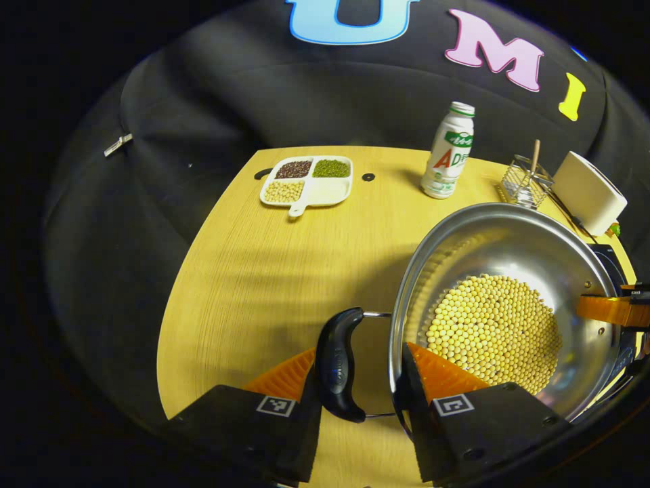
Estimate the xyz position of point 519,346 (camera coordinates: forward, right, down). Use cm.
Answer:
(13.0, 19.4, 12.1)

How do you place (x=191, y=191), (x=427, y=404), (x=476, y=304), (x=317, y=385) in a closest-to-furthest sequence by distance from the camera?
1. (x=427, y=404)
2. (x=317, y=385)
3. (x=476, y=304)
4. (x=191, y=191)

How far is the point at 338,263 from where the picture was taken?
0.28 meters

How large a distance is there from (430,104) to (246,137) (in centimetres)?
49.8

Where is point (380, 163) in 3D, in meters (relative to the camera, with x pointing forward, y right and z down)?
(0.443, 0.117, -0.207)

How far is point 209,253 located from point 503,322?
15.52 inches

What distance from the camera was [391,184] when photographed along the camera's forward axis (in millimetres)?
387

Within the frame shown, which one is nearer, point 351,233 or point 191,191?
point 351,233

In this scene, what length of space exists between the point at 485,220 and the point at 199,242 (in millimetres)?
389

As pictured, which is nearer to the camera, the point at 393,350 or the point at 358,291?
the point at 393,350

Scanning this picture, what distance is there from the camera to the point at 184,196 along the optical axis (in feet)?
1.94

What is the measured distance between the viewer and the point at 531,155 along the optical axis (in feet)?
1.46

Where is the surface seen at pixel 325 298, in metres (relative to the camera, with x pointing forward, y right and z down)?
(0.245, -0.001, 0.072)

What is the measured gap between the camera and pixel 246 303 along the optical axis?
24.6cm

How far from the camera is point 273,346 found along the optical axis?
0.21 m

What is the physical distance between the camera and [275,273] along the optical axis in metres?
0.27

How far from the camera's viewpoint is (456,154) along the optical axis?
26.5 centimetres

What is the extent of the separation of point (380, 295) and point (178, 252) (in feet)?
2.32

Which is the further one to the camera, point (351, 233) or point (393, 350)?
point (351, 233)

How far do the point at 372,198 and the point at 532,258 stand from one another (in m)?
0.27

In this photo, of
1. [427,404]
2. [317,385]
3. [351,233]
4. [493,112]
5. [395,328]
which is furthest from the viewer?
[493,112]

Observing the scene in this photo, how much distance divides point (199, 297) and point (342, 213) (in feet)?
0.84

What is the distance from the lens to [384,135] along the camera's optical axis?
50.8cm
